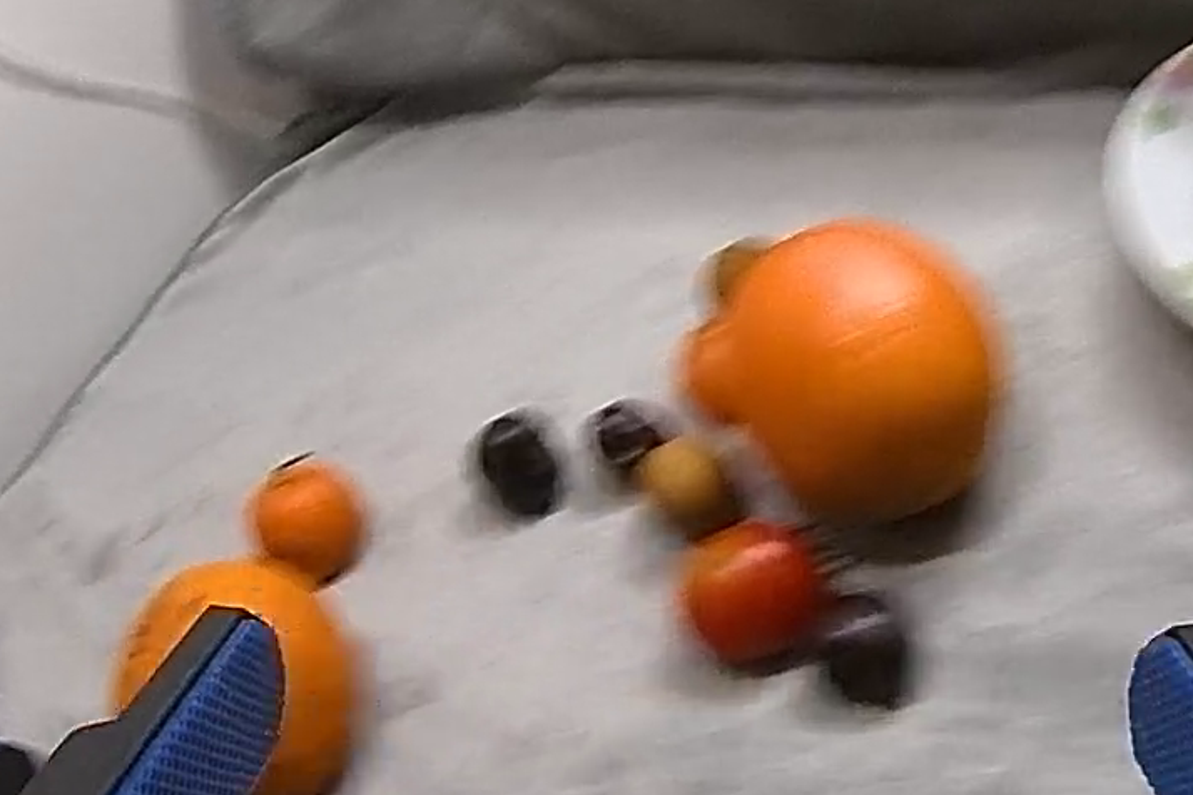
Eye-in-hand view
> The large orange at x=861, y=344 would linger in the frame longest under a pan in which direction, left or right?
Right
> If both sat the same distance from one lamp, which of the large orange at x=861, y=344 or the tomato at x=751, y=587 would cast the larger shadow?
The large orange
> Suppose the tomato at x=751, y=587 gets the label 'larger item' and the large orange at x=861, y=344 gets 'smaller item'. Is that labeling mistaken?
Yes
